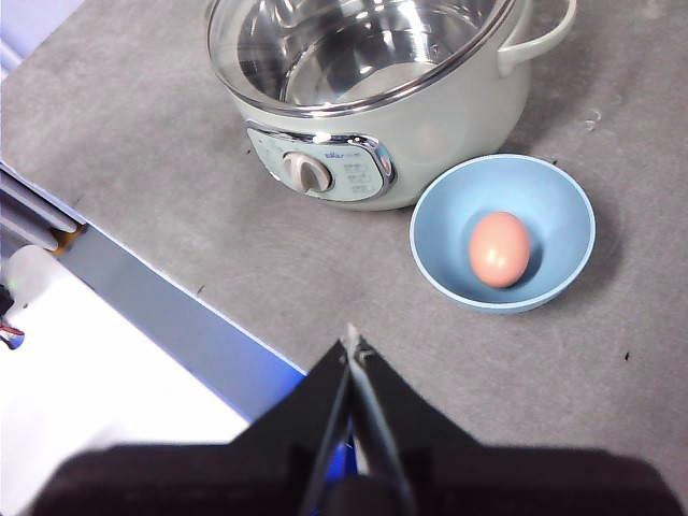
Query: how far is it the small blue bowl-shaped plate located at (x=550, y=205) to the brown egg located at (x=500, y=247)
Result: 53 mm
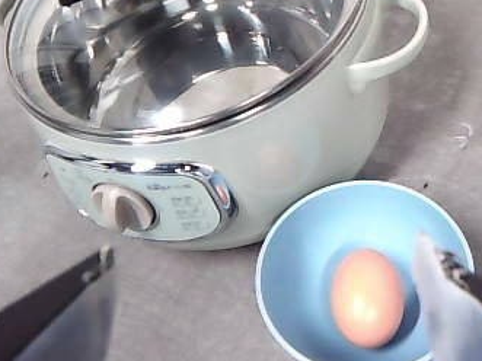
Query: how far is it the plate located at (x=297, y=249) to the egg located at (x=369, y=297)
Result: 54 mm
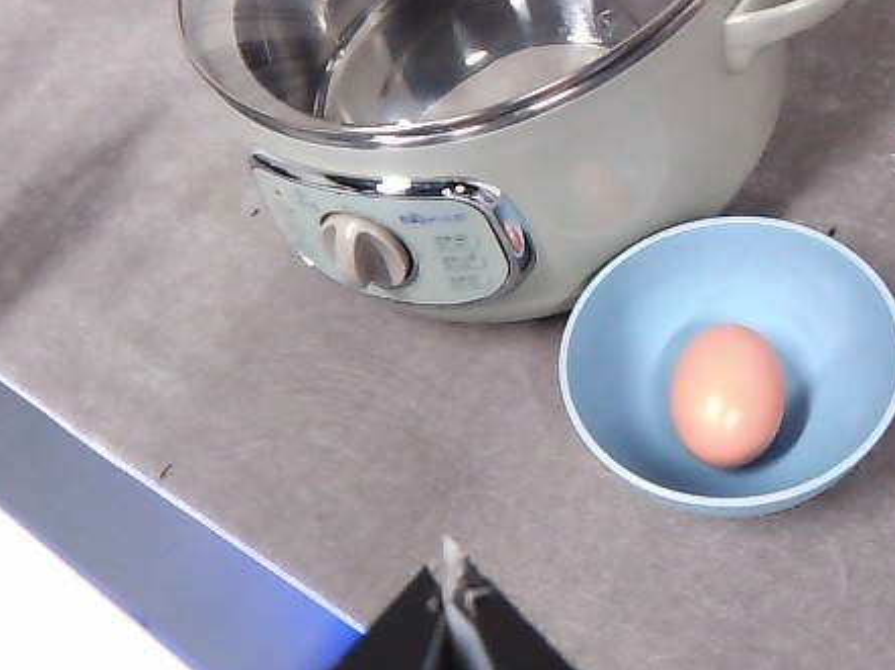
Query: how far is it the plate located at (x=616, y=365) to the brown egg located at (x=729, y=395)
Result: 49 mm
